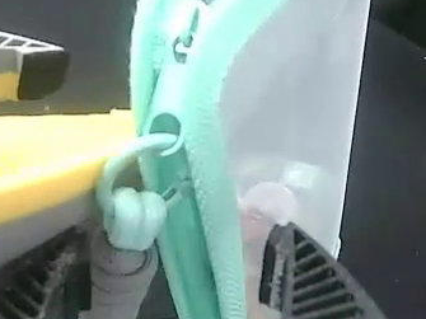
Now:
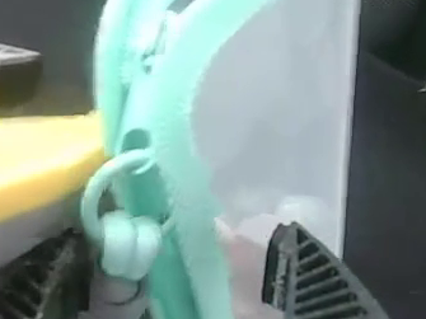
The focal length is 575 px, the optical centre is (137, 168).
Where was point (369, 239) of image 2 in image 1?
[369, 203]
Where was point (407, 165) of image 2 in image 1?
[410, 131]
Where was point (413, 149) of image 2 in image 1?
[417, 115]
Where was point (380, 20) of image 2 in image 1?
out of view
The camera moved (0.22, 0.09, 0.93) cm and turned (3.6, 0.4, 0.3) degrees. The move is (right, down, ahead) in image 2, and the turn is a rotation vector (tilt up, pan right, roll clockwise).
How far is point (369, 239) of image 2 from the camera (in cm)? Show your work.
Same point in image 1: (369, 203)
Lens distortion: small
Without the rotation = (369, 203) rotated by (-3.6, -0.4, -0.3) degrees = (366, 238)
Shift in x = 366 - 369 = -3 px, too small to triangulate
Depth ≈ 32.7 cm
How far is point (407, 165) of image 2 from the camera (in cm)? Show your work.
Same point in image 1: (410, 131)
Lens distortion: small
Without the rotation = (410, 131) rotated by (-3.6, -0.4, -0.3) degrees = (404, 166)
Shift in x = 404 - 407 = -3 px, too small to triangulate
Depth ≈ 37.0 cm
